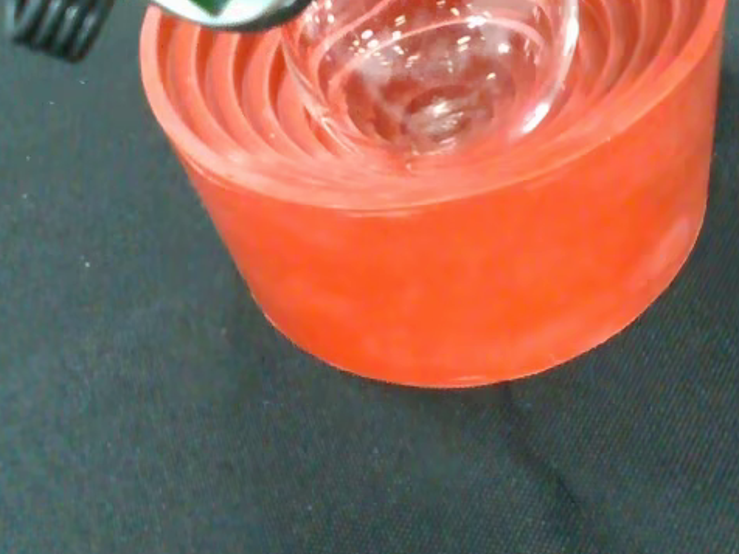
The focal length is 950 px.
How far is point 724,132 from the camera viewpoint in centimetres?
18.6

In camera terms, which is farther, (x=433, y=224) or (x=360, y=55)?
(x=360, y=55)

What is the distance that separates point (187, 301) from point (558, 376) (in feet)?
0.246

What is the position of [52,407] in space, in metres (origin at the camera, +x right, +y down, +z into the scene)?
(-0.060, 0.025, 0.181)

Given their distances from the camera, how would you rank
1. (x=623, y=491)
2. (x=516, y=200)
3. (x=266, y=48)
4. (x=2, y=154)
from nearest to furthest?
(x=516, y=200), (x=623, y=491), (x=266, y=48), (x=2, y=154)

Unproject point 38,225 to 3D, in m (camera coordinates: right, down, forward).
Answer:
(-0.073, -0.011, 0.211)

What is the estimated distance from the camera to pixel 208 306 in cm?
18.7

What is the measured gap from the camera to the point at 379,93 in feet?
0.508

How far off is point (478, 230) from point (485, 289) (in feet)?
0.045

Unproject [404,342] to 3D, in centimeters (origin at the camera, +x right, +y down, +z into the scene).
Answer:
(0.6, 1.1, 15.4)

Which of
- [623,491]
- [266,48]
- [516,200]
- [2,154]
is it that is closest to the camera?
[516,200]

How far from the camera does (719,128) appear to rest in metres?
0.186

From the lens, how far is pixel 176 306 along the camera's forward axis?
0.189 meters

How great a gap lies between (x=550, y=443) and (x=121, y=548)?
0.074 meters

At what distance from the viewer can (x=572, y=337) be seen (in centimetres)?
15.7

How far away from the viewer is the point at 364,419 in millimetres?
165

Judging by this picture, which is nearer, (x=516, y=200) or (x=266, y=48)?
(x=516, y=200)

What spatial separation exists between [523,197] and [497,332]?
0.100 feet

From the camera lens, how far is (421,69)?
153 millimetres

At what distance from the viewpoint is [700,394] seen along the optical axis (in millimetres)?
155

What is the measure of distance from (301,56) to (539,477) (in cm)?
7.8

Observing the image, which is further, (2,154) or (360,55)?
(2,154)

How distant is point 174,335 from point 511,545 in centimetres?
7.7
